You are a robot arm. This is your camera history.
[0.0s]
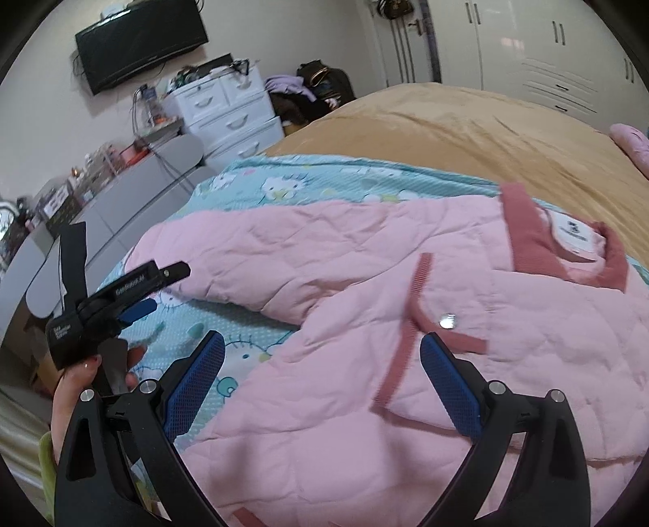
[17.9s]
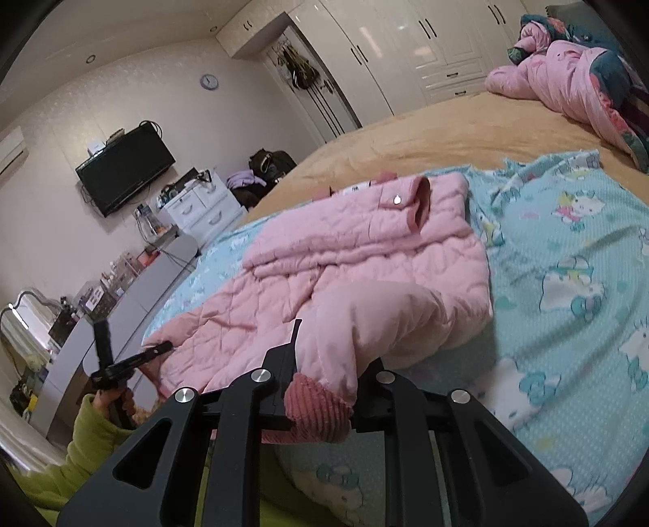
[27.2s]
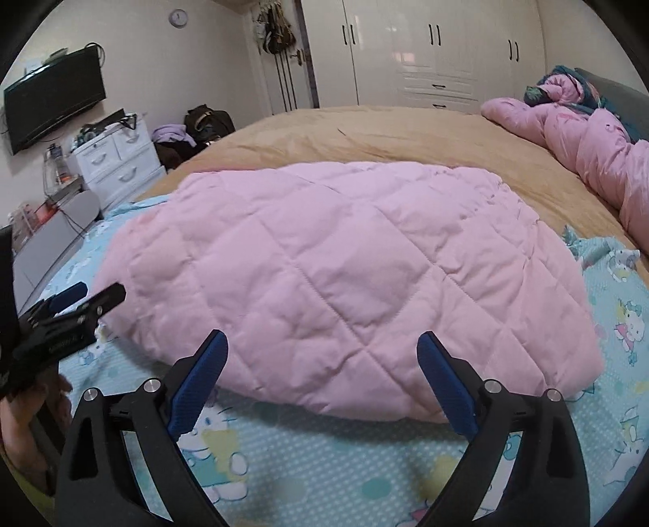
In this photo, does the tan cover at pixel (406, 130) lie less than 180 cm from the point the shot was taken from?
yep
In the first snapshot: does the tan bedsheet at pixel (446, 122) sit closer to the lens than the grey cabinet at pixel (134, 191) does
yep
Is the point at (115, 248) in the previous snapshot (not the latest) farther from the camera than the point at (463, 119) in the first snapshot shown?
yep
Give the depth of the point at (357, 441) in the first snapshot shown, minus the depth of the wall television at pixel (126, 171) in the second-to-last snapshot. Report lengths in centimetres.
-122.0 cm
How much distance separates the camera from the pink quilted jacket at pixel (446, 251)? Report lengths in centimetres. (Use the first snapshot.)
24.1 cm
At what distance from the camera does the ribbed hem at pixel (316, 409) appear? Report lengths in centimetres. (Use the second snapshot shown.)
6.9 cm
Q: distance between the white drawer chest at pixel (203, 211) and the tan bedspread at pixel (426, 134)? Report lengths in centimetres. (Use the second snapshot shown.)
158.1 cm
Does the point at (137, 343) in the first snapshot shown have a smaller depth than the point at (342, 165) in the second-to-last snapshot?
yep
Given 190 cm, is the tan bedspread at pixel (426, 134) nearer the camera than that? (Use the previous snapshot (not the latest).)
yep
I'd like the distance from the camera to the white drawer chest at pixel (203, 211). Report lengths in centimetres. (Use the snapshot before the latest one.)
170.3 cm
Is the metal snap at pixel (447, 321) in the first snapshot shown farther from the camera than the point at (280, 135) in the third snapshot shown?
nope
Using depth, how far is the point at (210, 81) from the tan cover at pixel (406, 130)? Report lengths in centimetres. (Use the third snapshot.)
232.3 cm
